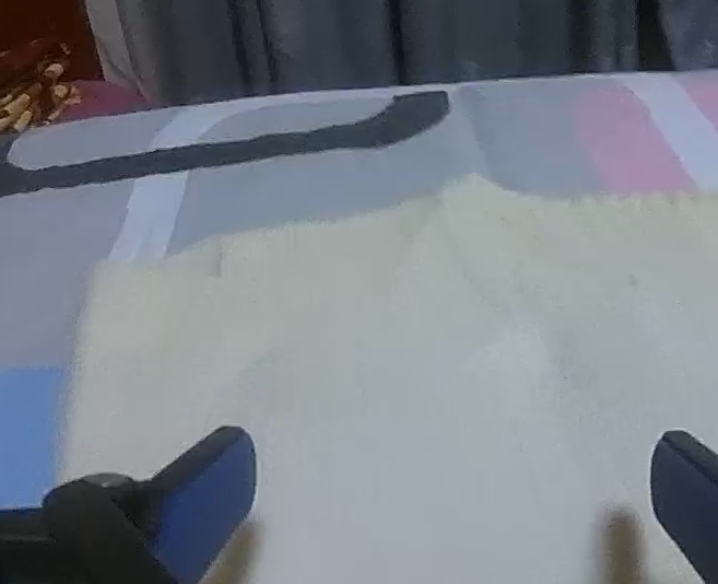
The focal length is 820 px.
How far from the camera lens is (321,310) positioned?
0.805ft

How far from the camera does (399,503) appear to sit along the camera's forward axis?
18.4 centimetres

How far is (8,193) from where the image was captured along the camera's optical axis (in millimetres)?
348

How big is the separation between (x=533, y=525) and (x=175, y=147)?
0.829 ft

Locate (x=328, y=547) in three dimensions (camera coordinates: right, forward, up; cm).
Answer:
(-0.8, 17.7, -5.7)

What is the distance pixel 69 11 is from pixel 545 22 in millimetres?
749

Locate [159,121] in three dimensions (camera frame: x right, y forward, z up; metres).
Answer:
(-0.100, 0.388, 0.083)

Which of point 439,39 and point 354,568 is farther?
point 439,39

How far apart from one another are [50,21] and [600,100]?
3.577 ft

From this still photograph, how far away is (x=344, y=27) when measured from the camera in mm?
1138

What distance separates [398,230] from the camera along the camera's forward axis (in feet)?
0.896

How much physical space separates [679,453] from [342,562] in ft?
0.266

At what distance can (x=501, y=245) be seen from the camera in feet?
0.851

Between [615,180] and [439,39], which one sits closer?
[615,180]

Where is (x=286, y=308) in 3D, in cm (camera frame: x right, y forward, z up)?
(-2.2, 24.8, -0.5)

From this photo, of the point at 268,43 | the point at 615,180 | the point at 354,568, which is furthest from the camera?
the point at 268,43

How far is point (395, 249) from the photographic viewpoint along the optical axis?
0.871ft

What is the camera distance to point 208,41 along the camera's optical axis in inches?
46.59

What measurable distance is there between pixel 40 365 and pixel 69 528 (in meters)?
0.167

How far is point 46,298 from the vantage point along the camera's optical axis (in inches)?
10.75

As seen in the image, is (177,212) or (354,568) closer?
(354,568)

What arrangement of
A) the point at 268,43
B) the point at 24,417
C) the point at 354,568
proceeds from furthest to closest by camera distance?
the point at 268,43 > the point at 24,417 > the point at 354,568

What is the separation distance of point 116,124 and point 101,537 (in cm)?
33.9
